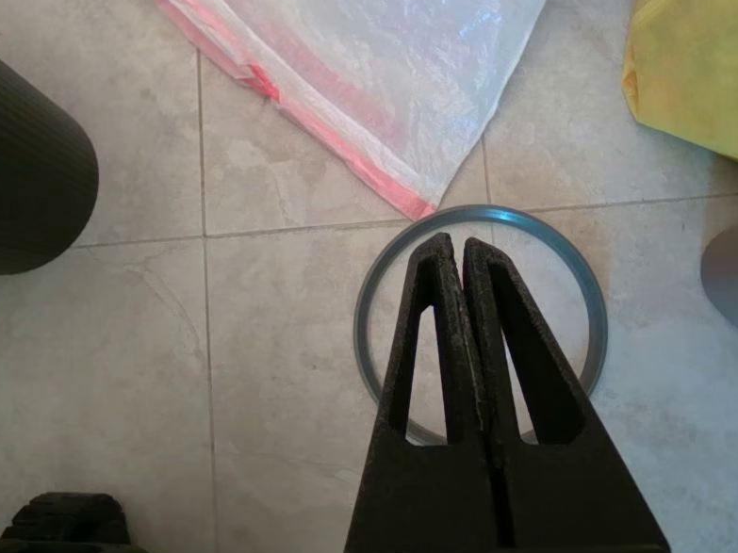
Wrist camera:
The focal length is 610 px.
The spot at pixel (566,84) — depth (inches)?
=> roughly 24.7 in
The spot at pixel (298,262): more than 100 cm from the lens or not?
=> no
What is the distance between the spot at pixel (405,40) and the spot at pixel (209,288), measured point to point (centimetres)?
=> roughly 33.1 cm
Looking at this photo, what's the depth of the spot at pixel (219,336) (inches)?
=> roughly 25.2 in
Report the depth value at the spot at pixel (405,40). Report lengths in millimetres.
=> roughly 620 mm
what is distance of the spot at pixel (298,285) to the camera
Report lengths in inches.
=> roughly 25.1 in
